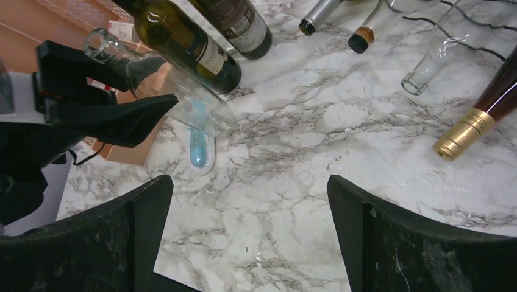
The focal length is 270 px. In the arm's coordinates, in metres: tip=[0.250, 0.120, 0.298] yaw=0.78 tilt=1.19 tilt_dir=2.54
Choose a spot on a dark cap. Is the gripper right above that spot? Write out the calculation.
Dark cap: pixel (358, 44)
Going straight down, the gripper lands at: (340, 206)
Offset right in the image ≈ 0.057 m
Offset up in the image ≈ 0.214 m
Image right, in the arm's axes = (cos(yaw), sin(yaw)) = (cos(0.78), sin(0.78)) = (0.711, 0.703)
Image up, in the arm's axes = (-sin(yaw), cos(yaw)) = (-0.703, 0.711)
Move = offset right × image right + offset up × image up = 0.057 × (0.711, 0.703) + 0.214 × (-0.703, 0.711) = (-0.110, 0.192) m
New position = tip + move = (0.250, 0.120) + (-0.110, 0.192) = (0.140, 0.312) m
Length of the move = √((-0.110)² + 0.192²) = 0.221 m
Lined up (within 0.02 m)? 0.221 ≥ 0.02, so no
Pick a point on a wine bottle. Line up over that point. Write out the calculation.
Wine bottle: pixel (232, 15)
Going straight down, the gripper lands at: (340, 206)
Offset right in the image ≈ -0.112 m
Offset up in the image ≈ 0.284 m
Image right, in the arm's axes = (cos(yaw), sin(yaw)) = (cos(0.78), sin(0.78)) = (0.711, 0.703)
Image up, in the arm's axes = (-sin(yaw), cos(yaw)) = (-0.703, 0.711)
Move = offset right × image right + offset up × image up = -0.112 × (0.711, 0.703) + 0.284 × (-0.703, 0.711) = (-0.279, 0.123) m
New position = tip + move = (0.250, 0.120) + (-0.279, 0.123) = (-0.029, 0.243) m
Length of the move = √((-0.279)² + 0.123²) = 0.305 m
Lined up before moving (within 0.02 m)? 0.305 ≥ 0.02, so no
